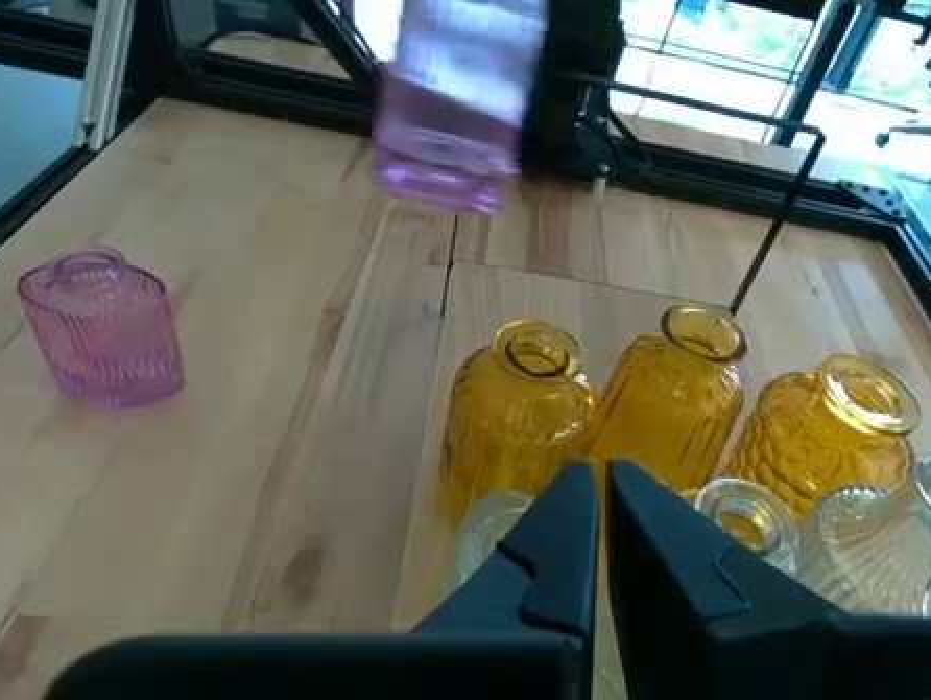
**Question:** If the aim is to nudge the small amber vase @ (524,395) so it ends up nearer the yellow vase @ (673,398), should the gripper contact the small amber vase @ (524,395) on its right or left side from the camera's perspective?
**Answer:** left

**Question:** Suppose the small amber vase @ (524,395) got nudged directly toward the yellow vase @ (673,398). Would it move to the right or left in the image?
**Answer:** right

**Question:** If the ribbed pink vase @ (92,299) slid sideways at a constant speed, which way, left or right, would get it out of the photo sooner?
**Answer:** left

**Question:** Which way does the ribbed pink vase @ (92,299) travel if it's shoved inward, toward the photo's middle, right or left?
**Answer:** right

